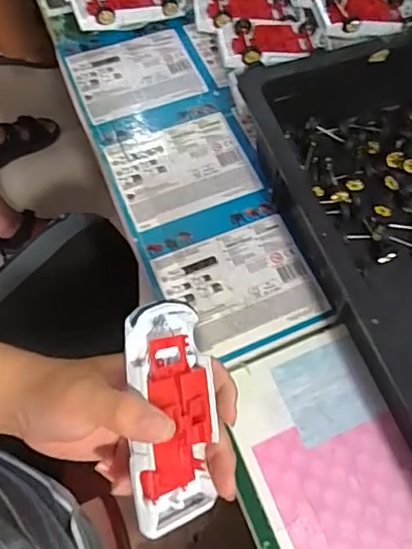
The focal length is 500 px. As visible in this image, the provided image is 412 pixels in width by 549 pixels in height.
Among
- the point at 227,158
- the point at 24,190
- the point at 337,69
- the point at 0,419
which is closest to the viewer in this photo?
the point at 0,419

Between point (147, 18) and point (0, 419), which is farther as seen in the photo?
point (147, 18)

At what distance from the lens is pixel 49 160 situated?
4.570ft

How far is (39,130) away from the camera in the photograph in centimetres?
139.9

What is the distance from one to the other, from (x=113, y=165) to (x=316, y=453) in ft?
1.09

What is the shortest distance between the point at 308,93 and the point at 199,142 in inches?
4.90

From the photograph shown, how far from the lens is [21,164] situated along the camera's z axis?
1372 millimetres

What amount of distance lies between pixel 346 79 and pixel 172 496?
0.39 meters

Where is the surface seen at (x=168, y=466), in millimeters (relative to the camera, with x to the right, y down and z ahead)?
(-21, 115, 314)

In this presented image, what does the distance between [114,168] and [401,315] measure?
1.023 feet

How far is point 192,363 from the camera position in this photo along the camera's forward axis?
332 mm

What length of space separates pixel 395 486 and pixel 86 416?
0.25 metres

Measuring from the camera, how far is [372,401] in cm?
42.0

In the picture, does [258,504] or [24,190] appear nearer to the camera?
[258,504]

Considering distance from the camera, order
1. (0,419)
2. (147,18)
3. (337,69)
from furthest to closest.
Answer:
(147,18)
(337,69)
(0,419)

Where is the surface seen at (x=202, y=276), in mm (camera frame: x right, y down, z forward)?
(-2, 0, 466)

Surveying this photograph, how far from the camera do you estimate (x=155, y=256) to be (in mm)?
475

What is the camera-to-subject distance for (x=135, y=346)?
1.007 ft

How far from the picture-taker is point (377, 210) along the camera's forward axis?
0.47 m

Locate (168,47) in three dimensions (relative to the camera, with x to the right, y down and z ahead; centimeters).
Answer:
(-4.3, -26.8, 58.3)

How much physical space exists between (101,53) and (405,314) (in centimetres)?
43.7

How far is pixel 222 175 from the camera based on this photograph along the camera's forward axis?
513 mm

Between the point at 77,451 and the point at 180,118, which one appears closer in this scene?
the point at 77,451
